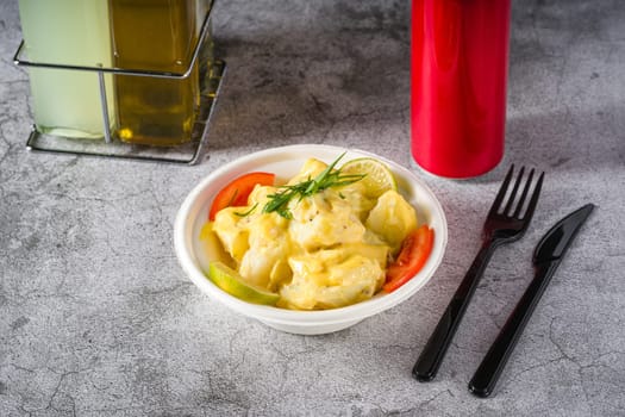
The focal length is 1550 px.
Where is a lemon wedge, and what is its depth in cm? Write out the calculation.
Position in the image: (239, 285)
Endpoints: (208, 268), (274, 304)
Span in pixels = √((274 - 208)² + (304 - 268)²) = 75 px
True span ≈ 4.2 cm
Depth = focal length × true span / span in pixels = 1550 × 4.2 / 75 = 86.8 cm
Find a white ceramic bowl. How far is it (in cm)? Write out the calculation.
Position in the image: (286, 170)
Endpoints: (174, 230), (443, 247)
Span in pixels = √((443 - 174)² + (247 - 230)²) = 270 px
True span ≈ 16.1 cm
Depth = focal length × true span / span in pixels = 1550 × 16.1 / 270 = 92.4 cm
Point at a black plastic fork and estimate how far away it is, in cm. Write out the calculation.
Position in the image: (491, 240)
Endpoints: (419, 380), (533, 170)
Span in pixels = √((533 - 419)² + (380 - 170)²) = 239 px
True span ≈ 14.3 cm
Depth = focal length × true span / span in pixels = 1550 × 14.3 / 239 = 92.7 cm
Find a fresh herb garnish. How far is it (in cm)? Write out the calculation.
Position in the image: (308, 188)
Endpoints: (263, 209), (364, 174)
Span in pixels = √((364 - 263)² + (209 - 174)²) = 107 px
True span ≈ 6.2 cm
Depth = focal length × true span / span in pixels = 1550 × 6.2 / 107 = 89.8 cm
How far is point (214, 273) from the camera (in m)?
0.882
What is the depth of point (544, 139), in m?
1.054
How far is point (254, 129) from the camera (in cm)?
107.4
